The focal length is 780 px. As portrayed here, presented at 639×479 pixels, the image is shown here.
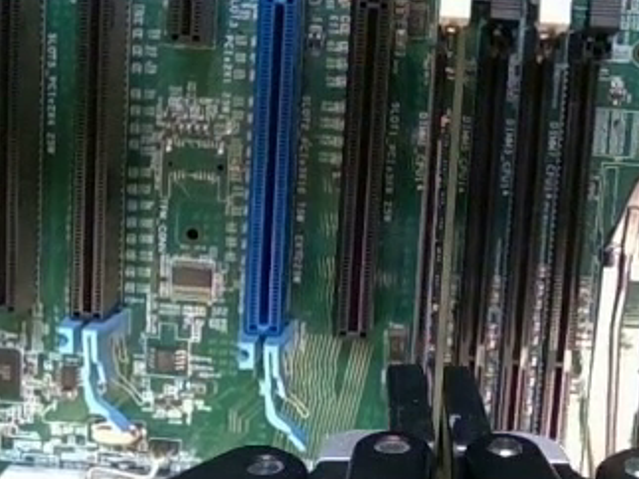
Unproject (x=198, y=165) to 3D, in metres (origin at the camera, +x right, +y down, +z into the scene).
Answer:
(-0.028, -0.018, 0.186)

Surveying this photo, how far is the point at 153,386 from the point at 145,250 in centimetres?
3.4

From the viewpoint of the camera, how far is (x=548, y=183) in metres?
0.178

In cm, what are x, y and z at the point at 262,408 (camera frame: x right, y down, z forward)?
(-1.4, 4.1, 19.6)

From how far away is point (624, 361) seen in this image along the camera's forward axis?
0.603 feet

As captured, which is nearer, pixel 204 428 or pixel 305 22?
pixel 305 22

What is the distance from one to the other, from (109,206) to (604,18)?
0.387ft

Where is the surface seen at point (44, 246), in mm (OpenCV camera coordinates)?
(-66, 1, 192)

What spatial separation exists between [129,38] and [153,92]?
0.014m

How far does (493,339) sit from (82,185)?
0.102 m

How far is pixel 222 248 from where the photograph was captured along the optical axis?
0.622ft

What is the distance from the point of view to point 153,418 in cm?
19.9

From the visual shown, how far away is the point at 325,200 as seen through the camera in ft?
0.606

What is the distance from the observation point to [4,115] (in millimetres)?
181

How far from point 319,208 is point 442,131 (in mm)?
34

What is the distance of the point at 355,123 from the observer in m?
0.176

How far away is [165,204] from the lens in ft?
0.619

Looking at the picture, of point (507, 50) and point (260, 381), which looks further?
point (260, 381)

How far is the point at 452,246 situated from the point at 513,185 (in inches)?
0.79

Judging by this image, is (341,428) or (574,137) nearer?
(574,137)

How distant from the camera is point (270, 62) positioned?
170mm
